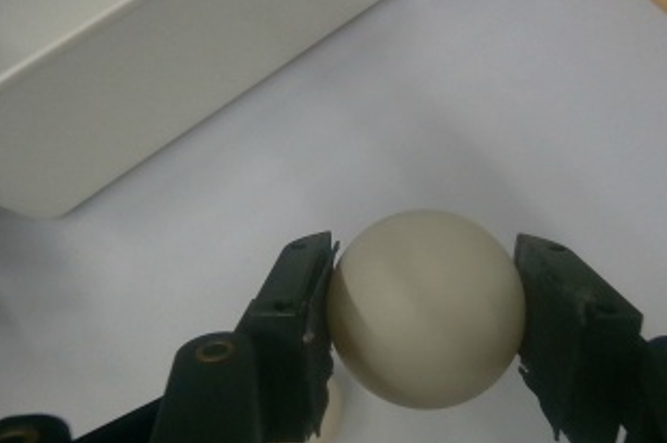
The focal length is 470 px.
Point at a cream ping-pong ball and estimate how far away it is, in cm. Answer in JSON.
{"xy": [424, 308], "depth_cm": 8.6}
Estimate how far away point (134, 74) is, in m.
0.197
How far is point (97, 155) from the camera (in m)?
0.222
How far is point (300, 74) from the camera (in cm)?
27.1
